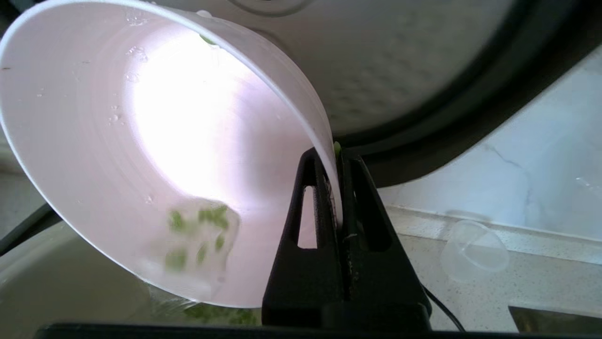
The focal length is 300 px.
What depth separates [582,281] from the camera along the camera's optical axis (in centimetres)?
49.5

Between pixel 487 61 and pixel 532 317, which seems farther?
pixel 532 317

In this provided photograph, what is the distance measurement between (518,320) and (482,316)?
2.37 inches

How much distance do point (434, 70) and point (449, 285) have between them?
0.38 meters

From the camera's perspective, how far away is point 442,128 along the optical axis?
0.608 ft

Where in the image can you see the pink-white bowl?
(155, 155)

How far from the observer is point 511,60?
0.14m

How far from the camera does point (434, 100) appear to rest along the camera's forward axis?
18.2cm

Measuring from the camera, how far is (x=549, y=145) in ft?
1.32

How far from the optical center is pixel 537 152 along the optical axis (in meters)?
0.41

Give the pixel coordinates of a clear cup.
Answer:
[474, 251]

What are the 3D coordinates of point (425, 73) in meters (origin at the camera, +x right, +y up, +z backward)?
(0.071, 0.055, -0.174)

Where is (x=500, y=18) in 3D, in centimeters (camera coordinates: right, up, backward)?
(9.1, 6.9, -13.8)

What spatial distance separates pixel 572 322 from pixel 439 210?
0.25 metres

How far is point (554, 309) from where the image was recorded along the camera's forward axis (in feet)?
1.48

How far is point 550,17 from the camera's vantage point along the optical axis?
0.413 feet

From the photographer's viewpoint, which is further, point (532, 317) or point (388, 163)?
point (532, 317)

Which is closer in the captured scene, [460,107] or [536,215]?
[460,107]

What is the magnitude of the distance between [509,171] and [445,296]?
20.0 centimetres
